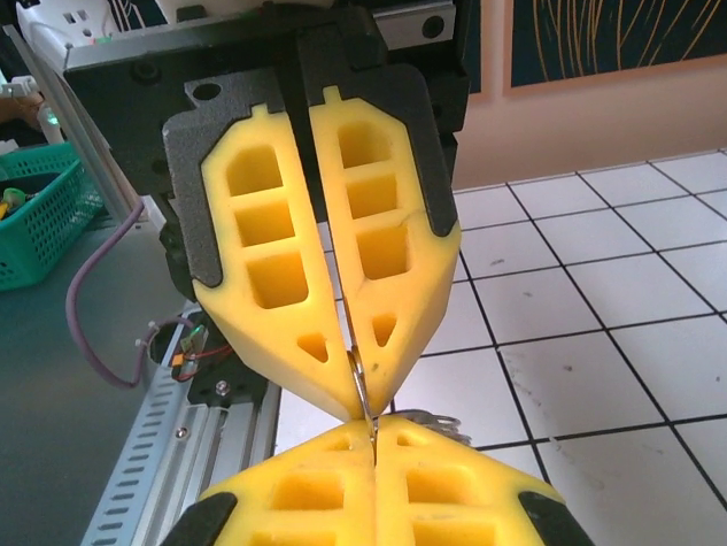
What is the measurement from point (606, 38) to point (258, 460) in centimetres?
68.1

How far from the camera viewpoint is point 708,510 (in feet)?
0.91

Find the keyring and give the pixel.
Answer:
(358,382)

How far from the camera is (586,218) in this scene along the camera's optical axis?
0.55 m

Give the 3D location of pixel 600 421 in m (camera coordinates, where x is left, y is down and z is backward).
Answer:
(-0.178, 0.111, -0.337)

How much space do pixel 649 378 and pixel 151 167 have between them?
0.39 m

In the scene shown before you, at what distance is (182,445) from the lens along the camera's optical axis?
37.7 cm

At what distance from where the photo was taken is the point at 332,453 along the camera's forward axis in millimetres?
75

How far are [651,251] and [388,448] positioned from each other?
513 mm

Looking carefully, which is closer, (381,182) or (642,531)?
(381,182)

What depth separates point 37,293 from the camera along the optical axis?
60.9 centimetres

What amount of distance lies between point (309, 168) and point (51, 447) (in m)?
0.42

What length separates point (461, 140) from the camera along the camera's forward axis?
692 mm

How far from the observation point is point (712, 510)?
278 mm

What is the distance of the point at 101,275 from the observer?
62.1 cm

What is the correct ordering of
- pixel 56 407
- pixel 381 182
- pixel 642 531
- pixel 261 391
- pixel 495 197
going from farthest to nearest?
pixel 495 197 > pixel 56 407 > pixel 261 391 > pixel 642 531 > pixel 381 182

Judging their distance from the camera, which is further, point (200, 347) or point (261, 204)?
point (200, 347)

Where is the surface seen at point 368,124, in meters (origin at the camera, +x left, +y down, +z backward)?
(-0.001, -0.031, -0.095)
